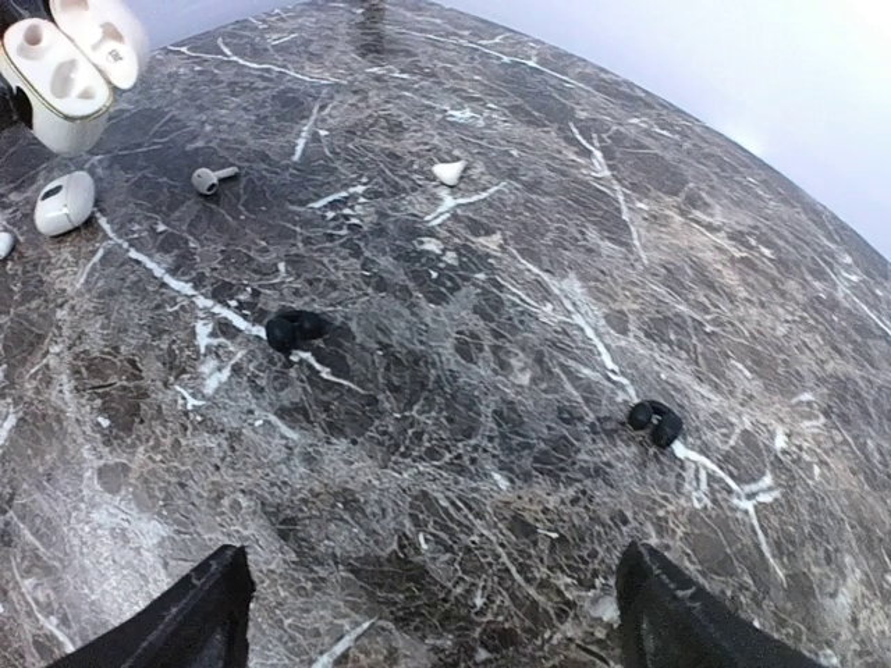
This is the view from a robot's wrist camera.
Question: If a robot sorting these two by position mixed up its rule and ordered them left-to-right instead of right-to-left, which comes first, the tiny black earbud at x=642, y=414 or the white stemmed earbud at x=205, y=180?
A) the tiny black earbud
B) the white stemmed earbud
Answer: B

Question: If the white stemmed earbud at x=205, y=180 were nudged slightly to the left in the image, would the gap between it and the tiny black earbud at x=642, y=414 in the photo shrink?
A) yes
B) no
Answer: B

Question: Turn the image upside down: which of the white stemmed earbud at x=205, y=180 or the tiny black earbud at x=642, y=414 would now appear lower?
A) the white stemmed earbud
B) the tiny black earbud
Answer: A

